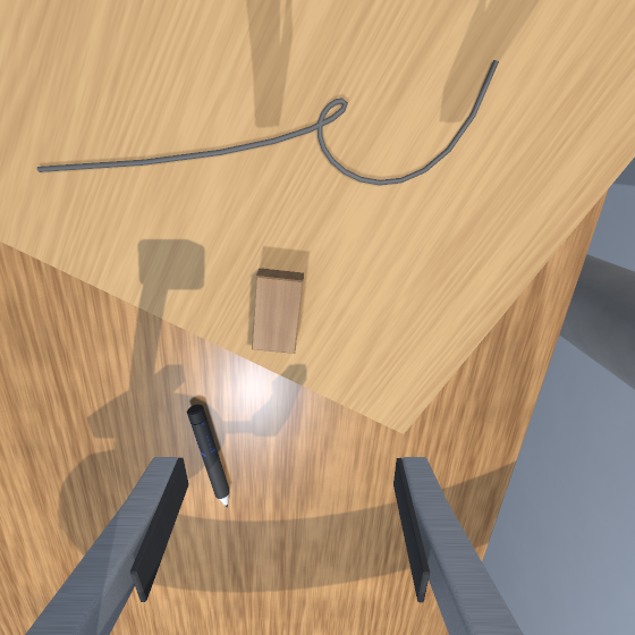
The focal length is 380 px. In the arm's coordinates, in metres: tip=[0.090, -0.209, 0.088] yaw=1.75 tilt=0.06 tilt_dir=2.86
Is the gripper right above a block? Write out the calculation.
Block: at (277, 310)
Spot straight below the gripper: (298, 326)
Gap right in the picture ≈ -0.013 m
Gap up in the picture ≈ 0.013 m
Picture right, in the arm's axes = (cos(yaw), sin(yaw)) = (cos(1.75), sin(1.75)) = (-0.178, 0.984)
Picture up, in the arm's axes = (-sin(yaw), cos(yaw)) = (-0.984, -0.178)
Move = gap right · picture right + gap up · picture up = -0.013 · (-0.178, 0.984) + 0.013 · (-0.984, -0.178) = (-0.010, -0.015) m
Goal = tip + move = (0.090, -0.209) + (-0.010, -0.015) = (0.080, -0.224) m
Length of the move = √((-0.010)² + (-0.015)²) = 0.018 m
Lined up (within 0.02 m)? 0.018 < 0.02, so yes
